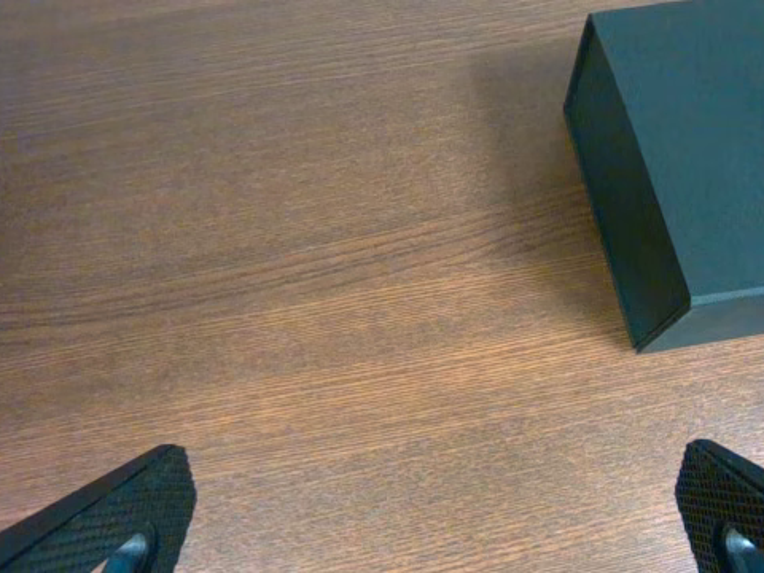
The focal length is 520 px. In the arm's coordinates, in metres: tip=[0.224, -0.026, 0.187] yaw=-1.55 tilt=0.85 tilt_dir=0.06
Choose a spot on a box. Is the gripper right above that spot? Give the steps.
Box: at (758, 105)
Spot straight below the gripper: (451, 492)
Error right in the image ≈ 0.159 m
Error up in the image ≈ 0.186 m
Image right, in the arm's axes = (cos(yaw), sin(yaw)) = (cos(-1.55), sin(-1.55)) = (0.021, -1.000)
Image up, in the arm's axes = (-sin(yaw), cos(yaw)) = (1.000, 0.021)
Move = error right * image right + error up * image up = 0.159 * (0.021, -1.000) + 0.186 * (1.000, 0.021) = (0.189, -0.155) m
Target = tip + move = (0.224, -0.026) + (0.189, -0.155) = (0.413, -0.181) m
Distance to move = sqrt(0.189^2 + (-0.155)^2) = 0.244 m
Lined up (within 0.02 m)? 0.244 >= 0.02, so no
